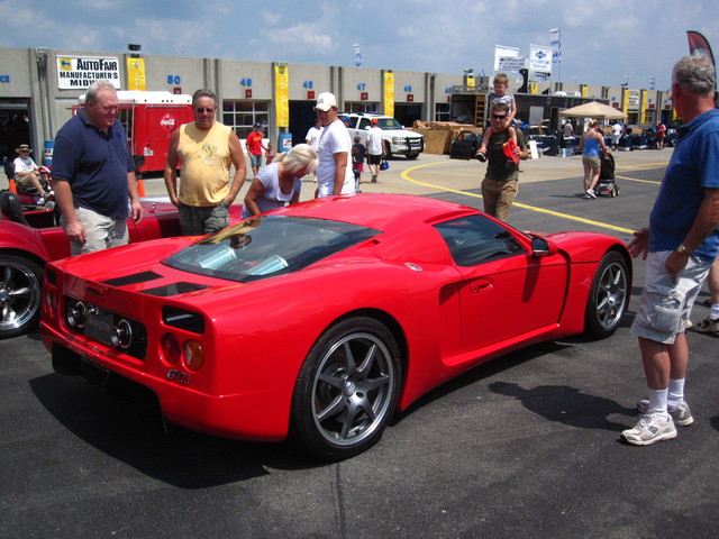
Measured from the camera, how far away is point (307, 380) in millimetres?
2820

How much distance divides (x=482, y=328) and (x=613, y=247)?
1629 millimetres

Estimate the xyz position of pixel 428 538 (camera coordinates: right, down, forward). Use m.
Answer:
(0.26, 1.02, 2.50)

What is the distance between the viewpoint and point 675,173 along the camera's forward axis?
10.5 ft

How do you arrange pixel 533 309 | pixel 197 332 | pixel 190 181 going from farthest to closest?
pixel 190 181 > pixel 533 309 > pixel 197 332

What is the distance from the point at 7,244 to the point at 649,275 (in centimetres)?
433

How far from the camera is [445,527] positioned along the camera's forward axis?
257 cm

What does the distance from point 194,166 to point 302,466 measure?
2.99m

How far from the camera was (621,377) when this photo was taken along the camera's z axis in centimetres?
420

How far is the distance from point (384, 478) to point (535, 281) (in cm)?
177

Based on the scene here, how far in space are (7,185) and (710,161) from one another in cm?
1821

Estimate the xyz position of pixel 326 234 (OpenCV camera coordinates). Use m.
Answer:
(-0.19, -0.20, 3.66)

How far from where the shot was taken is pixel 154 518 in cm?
259

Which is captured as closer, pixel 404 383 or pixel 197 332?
pixel 197 332

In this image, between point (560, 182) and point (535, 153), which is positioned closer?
point (560, 182)

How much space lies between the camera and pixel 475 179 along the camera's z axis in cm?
1947

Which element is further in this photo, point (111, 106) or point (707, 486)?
point (111, 106)

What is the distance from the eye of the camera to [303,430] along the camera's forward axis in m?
2.86

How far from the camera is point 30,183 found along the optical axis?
38.1 ft

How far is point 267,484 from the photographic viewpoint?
2.87 m

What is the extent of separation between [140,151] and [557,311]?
17.9m

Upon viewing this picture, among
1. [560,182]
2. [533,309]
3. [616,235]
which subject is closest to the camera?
[533,309]

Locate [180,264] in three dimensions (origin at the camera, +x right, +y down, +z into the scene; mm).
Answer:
(-988, -28, 3617)
